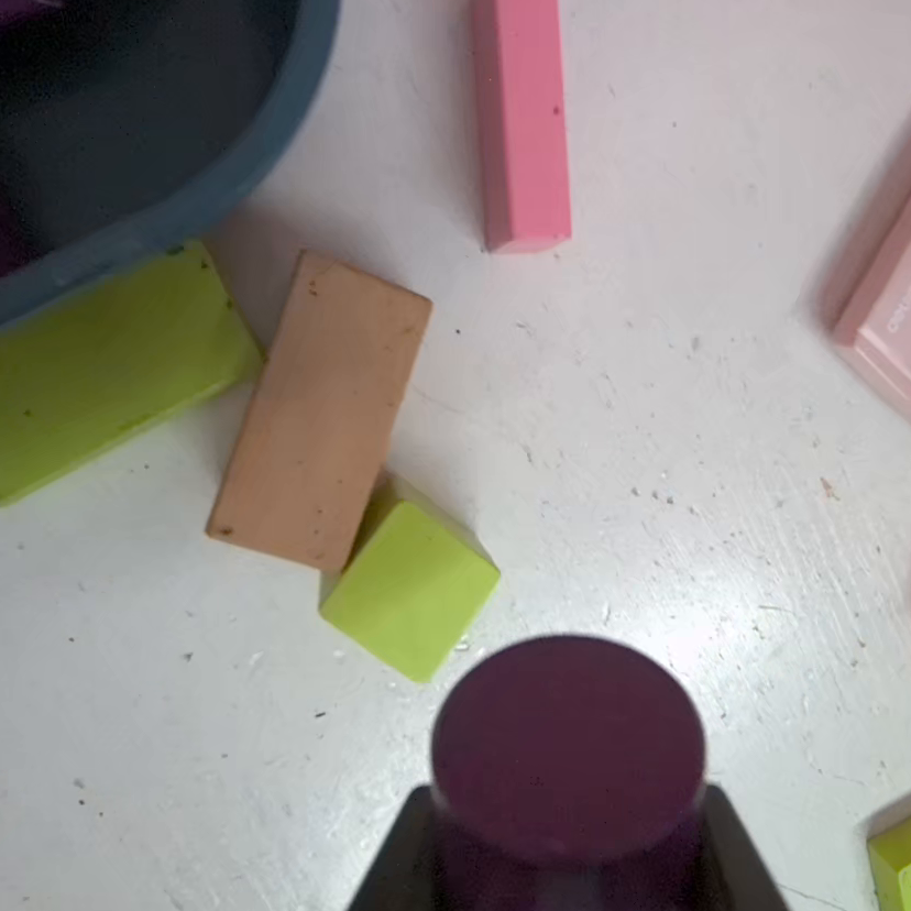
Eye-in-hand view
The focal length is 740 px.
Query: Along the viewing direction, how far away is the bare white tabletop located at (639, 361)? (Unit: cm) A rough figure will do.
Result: 20 centimetres
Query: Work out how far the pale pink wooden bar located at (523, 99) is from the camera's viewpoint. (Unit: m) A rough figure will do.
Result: 0.16 metres
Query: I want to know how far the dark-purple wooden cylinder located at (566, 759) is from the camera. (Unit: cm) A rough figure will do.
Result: 7 centimetres
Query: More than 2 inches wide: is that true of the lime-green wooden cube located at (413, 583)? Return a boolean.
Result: false
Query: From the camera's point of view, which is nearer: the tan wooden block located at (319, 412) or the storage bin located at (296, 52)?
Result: the storage bin
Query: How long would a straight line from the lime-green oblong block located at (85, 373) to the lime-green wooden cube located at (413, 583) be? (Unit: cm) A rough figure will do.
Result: 8 centimetres
